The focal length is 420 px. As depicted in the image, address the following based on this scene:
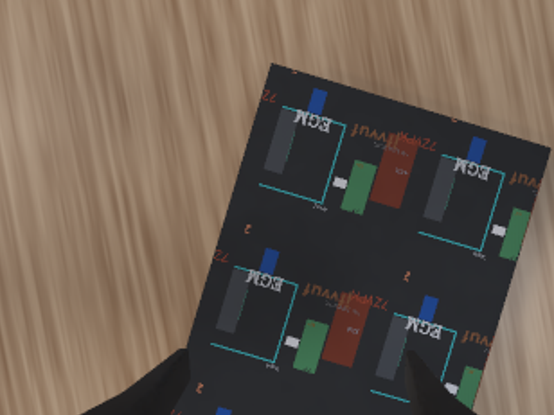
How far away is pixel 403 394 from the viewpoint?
0.182 meters

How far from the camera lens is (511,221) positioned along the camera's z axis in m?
0.173

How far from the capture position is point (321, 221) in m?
0.185

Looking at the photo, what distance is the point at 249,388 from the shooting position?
19.3cm

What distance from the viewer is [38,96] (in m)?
0.221

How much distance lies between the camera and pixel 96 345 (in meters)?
0.221

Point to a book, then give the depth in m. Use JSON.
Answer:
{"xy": [355, 259], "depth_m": 0.184}

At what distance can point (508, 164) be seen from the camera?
172 mm
